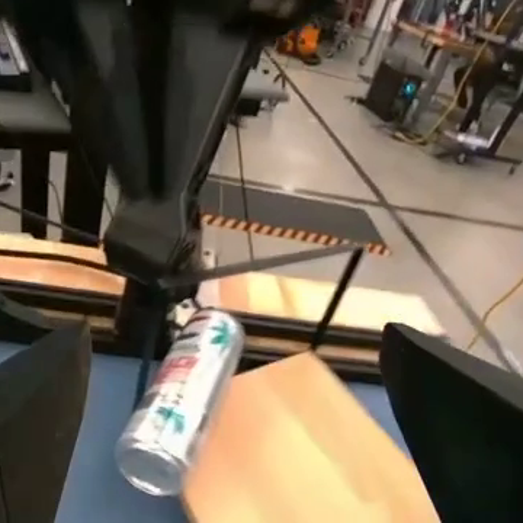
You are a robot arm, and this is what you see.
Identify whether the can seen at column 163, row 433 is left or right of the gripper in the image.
The answer is left.
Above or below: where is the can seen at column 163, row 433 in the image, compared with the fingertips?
In the image, the can seen at column 163, row 433 is below the fingertips.
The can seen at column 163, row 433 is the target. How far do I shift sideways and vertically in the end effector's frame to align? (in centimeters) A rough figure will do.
Go 4 cm to the left and 16 cm down.
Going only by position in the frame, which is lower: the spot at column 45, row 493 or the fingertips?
The spot at column 45, row 493 is lower in the frame.
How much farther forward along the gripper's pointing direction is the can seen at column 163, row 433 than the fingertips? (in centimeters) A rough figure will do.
16 cm along the approach axis.
